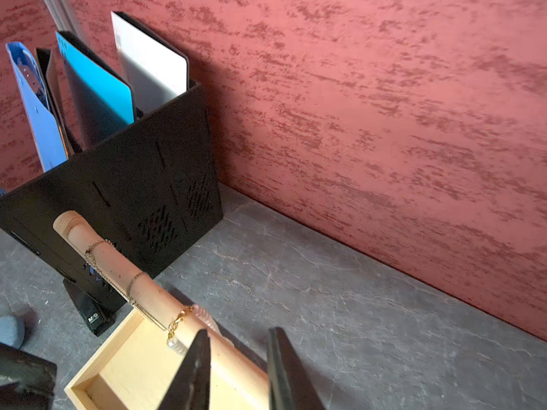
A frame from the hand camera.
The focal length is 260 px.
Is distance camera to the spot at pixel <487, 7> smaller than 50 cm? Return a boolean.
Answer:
true
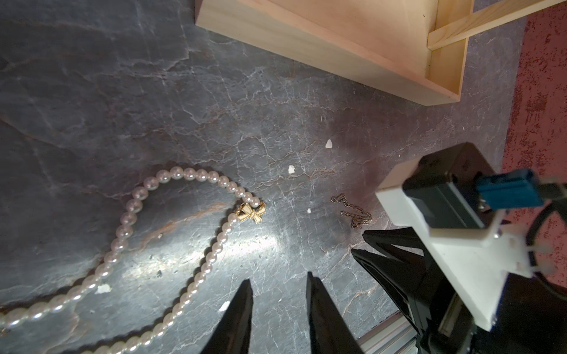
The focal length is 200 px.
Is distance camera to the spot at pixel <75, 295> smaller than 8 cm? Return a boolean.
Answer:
false
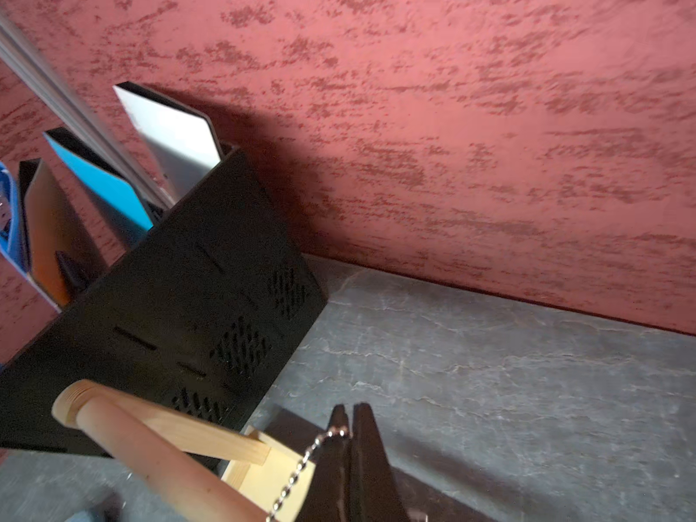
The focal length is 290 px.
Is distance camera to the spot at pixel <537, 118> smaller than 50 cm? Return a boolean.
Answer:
true
